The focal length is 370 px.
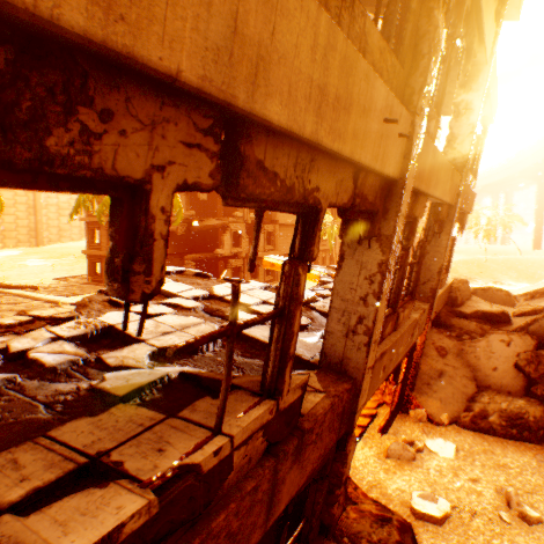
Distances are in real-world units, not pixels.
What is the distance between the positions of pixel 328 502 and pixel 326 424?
1.73 m

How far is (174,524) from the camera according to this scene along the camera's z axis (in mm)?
2101

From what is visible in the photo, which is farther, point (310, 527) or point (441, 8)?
point (310, 527)

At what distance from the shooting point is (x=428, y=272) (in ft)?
27.7

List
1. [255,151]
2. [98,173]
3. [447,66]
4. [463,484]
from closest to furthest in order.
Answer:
[98,173] < [255,151] < [447,66] < [463,484]

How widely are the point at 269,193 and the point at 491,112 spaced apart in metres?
11.4

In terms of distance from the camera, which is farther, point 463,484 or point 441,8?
point 463,484

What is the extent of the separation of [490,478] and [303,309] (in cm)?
468

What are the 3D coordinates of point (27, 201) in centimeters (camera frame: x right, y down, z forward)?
(-4235, -1240, 6926)

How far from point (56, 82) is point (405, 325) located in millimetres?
6432

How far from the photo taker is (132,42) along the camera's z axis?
1153mm

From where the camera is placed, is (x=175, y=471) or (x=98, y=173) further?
(x=175, y=471)

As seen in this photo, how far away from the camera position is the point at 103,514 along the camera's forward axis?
185 centimetres

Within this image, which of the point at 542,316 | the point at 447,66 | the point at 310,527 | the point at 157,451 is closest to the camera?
the point at 157,451

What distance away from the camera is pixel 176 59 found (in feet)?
4.23

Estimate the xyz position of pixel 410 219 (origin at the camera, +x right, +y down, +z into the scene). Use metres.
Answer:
(2.11, -0.80, 5.39)

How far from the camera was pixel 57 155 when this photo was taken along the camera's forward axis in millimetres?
1182

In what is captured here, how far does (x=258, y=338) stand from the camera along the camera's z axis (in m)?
5.11

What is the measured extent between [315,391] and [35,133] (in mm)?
3435

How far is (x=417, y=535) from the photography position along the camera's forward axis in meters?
5.31

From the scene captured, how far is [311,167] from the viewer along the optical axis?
96.0 inches

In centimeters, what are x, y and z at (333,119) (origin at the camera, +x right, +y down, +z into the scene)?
(41, -98, 232)

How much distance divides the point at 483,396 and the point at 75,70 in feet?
33.2
